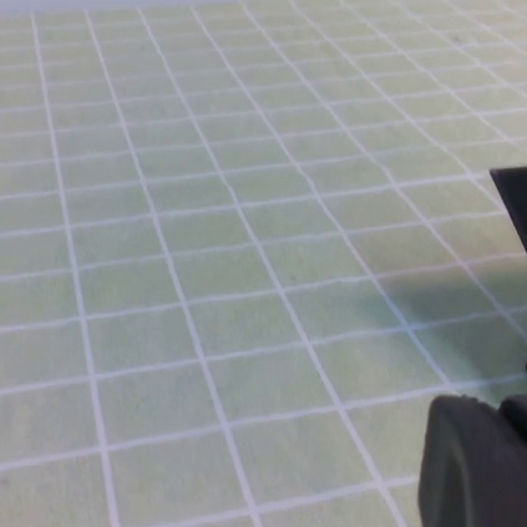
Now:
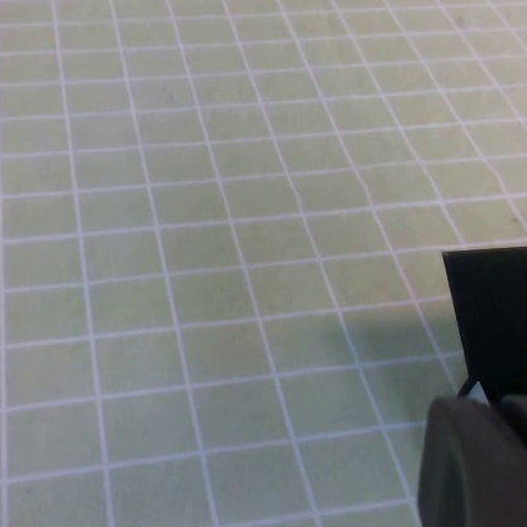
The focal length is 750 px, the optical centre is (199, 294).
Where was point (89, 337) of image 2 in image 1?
[79, 318]
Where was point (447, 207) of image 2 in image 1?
[479, 181]
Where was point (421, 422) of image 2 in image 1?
[495, 380]
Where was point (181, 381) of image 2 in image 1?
[193, 355]
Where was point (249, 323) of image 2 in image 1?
[269, 294]
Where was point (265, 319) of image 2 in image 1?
[288, 290]
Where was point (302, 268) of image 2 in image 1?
[324, 242]
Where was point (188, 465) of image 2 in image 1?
[209, 440]
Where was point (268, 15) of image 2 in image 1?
[259, 46]
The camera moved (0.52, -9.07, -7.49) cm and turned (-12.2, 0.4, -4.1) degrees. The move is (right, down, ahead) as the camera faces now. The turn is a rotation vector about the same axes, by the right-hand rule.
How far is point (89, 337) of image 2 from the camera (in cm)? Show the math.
Match in image 1: (79, 318)
Lens distortion: small
Corrected for the turn = (79, 318) rotated by (12.2, -0.4, 4.1) degrees = (76, 148)
Shift in y = 148 − 337 = -189 px
Pixels from centre = 148 − 294 = -146 px
Depth = (focal length × move down − pixels from centre × move ahead) ÷ shift = (750 × (-9.07) − (-146) × (-7.49)) ÷ (-189) = (-6802.5 − 1093.54) ÷ (-189) = -7896.04 ÷ (-189) = 41.8 cm
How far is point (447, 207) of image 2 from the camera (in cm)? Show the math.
Match in image 1: (479, 181)
Lens distortion: small
Corrected for the turn = (479, 181) rotated by (12.2, -0.4, 4.1) degrees = (502, 32)
Shift in y = 32 − 207 = -175 px
Pixels from centre = 32 − 294 = -262 px
Depth = (focal length × move down − pixels from centre × move ahead) ÷ shift = (750 × (-9.07) − (-262) × (-7.49)) ÷ (-175) = (-6802.5 − 1962.38) ÷ (-175) = -8764.88 ÷ (-175) = 50.1 cm
